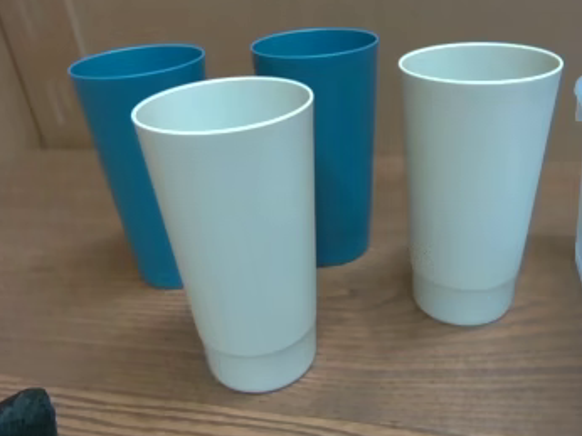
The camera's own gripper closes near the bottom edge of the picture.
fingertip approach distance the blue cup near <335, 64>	288 millimeters
